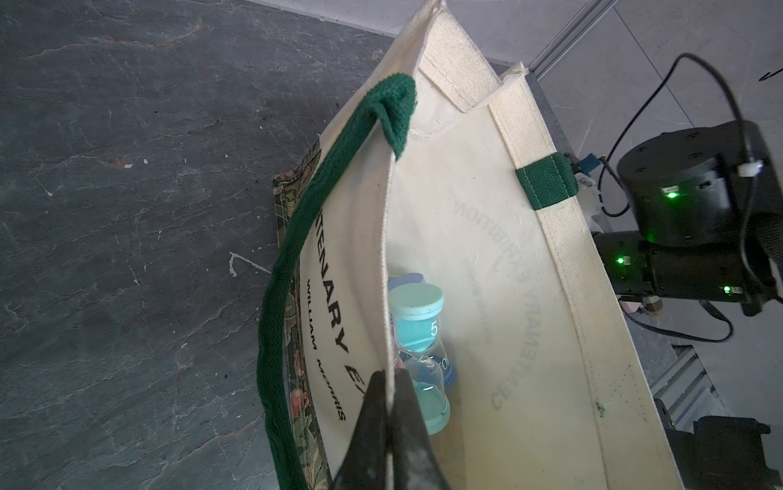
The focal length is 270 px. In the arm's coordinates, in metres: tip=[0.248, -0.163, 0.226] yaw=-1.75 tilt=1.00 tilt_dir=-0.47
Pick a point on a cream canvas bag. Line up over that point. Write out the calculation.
Cream canvas bag: at (488, 253)
Where the gripper would land: (302, 388)
Gap right in the image ≈ 0.135 m
Gap up in the image ≈ 0.105 m
Image right, in the arm's axes = (cos(yaw), sin(yaw)) = (cos(-1.75), sin(-1.75)) = (-0.178, -0.984)
Image up, in the arm's axes = (-sin(yaw), cos(yaw)) = (0.984, -0.178)
Move = gap right × image right + gap up × image up = 0.135 × (-0.178, -0.984) + 0.105 × (0.984, -0.178) = (0.079, -0.152) m
New position = tip + move = (0.248, -0.163) + (0.079, -0.152) = (0.327, -0.315) m
Distance to move = √(0.079² + (-0.152)²) = 0.171 m
Lined up to begin with (within 0.02 m)? 0.171 ≥ 0.02, so no
